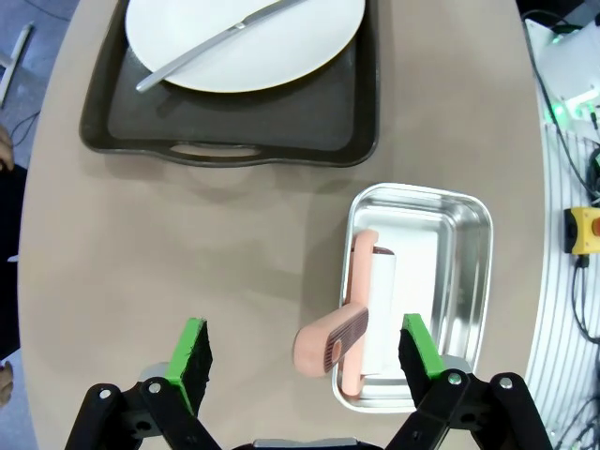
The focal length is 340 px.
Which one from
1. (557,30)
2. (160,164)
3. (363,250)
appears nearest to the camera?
(363,250)

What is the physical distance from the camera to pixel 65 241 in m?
0.290

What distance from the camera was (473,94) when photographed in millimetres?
317

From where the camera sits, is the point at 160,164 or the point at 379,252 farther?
the point at 160,164

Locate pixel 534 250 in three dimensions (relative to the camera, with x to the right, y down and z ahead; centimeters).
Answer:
(26.0, 2.2, 31.3)

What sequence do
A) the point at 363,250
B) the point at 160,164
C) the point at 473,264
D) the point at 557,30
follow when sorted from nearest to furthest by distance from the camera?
1. the point at 363,250
2. the point at 473,264
3. the point at 160,164
4. the point at 557,30

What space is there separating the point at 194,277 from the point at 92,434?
0.227 meters

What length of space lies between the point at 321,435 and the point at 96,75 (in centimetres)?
42.5

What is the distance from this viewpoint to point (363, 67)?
302 millimetres

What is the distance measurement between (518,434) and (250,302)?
0.252 m

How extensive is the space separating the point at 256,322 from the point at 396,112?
0.782ft

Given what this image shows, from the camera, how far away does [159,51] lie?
0.283 m

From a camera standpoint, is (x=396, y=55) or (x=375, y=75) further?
(x=396, y=55)

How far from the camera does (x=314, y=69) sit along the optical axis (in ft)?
0.945

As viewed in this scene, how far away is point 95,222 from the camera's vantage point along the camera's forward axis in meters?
0.293

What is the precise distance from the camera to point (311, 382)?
297 mm

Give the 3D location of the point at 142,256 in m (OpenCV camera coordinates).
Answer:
(-0.146, 0.024, 0.294)

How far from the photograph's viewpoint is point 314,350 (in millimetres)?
147

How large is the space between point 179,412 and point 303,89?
0.958 feet

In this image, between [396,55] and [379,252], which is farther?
[396,55]

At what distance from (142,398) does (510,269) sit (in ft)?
1.149

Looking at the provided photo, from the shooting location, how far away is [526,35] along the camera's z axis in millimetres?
485

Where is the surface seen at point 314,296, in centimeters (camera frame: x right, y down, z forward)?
(1.4, 5.9, 30.1)
